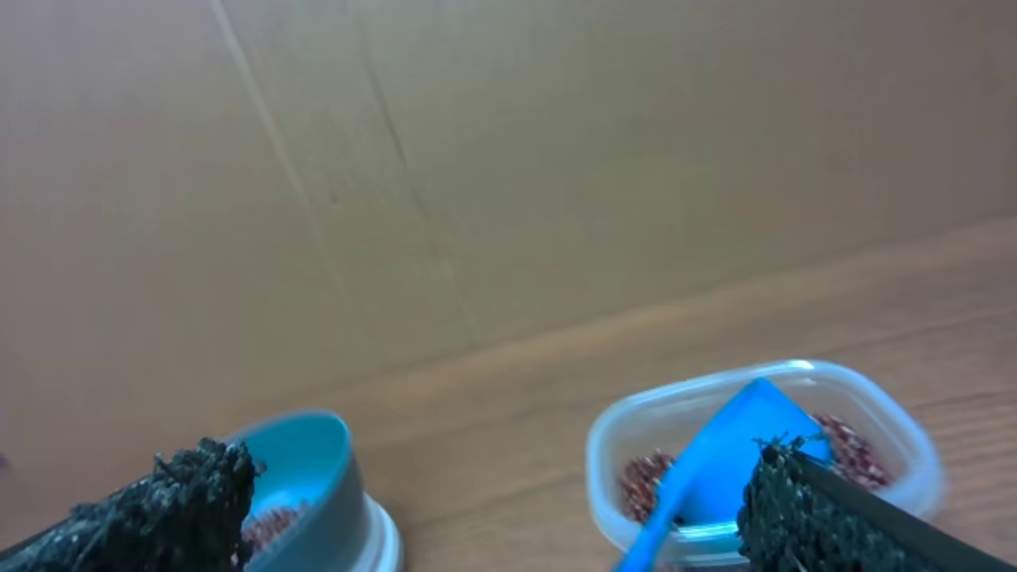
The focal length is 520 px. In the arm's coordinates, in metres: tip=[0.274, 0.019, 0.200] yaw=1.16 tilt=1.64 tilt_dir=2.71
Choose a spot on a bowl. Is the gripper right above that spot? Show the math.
Bowl: at (658, 418)
Where the gripper would land: below the picture
Error right in the picture ≈ 0.048 m
Error up in the picture ≈ 0.199 m
Picture right, in the arm's axes = (cos(yaw), sin(yaw)) = (cos(1.16), sin(1.16)) = (0.399, 0.917)
Picture up, in the arm's axes = (-sin(yaw), cos(yaw)) = (-0.917, 0.399)
Move = error right × picture right + error up × picture up = 0.048 × (0.399, 0.917) + 0.199 × (-0.917, 0.399) = (-0.163, 0.123) m
New position = tip + move = (0.274, 0.019) + (-0.163, 0.123) = (0.111, 0.142) m
Distance to move = √((-0.163)² + 0.123²) = 0.204 m
Lined up (within 0.02 m)? 0.204 ≥ 0.02, so no
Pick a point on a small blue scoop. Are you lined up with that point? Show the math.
Small blue scoop: at (707, 477)
Where the gripper would land: below the picture
Error right in the picture ≈ 0.054 m
Error up in the picture ≈ 0.115 m
Picture right, in the arm's axes = (cos(yaw), sin(yaw)) = (cos(1.16), sin(1.16)) = (0.399, 0.917)
Picture up, in the arm's axes = (-sin(yaw), cos(yaw)) = (-0.917, 0.399)
Move = error right × picture right + error up × picture up = 0.054 × (0.399, 0.917) + 0.115 × (-0.917, 0.399) = (-0.084, 0.095) m
New position = tip + move = (0.274, 0.019) + (-0.084, 0.095) = (0.190, 0.114) m
Distance to move = √((-0.084)² + 0.095²) = 0.127 m
Lined up (within 0.02 m)? 0.127 ≥ 0.02, so no
